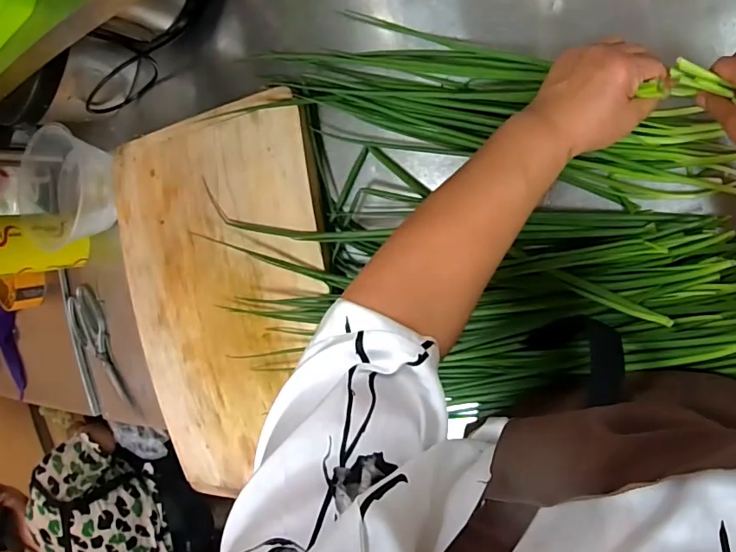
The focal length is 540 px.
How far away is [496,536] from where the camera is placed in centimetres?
21.1

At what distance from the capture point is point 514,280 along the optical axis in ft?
1.589

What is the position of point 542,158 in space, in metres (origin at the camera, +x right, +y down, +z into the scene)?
(0.121, -0.081, 0.350)

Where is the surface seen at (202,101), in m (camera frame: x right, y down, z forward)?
(-0.260, -0.239, 0.743)

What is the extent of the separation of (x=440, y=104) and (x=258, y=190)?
22.8cm

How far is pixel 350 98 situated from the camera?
21.41 inches

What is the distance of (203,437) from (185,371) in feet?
0.303

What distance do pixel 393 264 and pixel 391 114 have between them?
0.773 feet

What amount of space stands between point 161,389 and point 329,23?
1.756ft

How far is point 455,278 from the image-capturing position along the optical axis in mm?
339

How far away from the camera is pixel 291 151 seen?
1.868ft

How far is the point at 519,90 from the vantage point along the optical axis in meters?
0.483

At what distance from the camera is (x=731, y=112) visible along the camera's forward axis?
0.310 metres

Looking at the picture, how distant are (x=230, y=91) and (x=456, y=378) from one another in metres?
0.469

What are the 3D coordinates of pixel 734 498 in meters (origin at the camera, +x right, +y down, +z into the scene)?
(0.162, 0.117, 0.198)

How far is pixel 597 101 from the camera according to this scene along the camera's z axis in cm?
33.8

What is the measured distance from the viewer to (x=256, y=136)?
23.22 inches
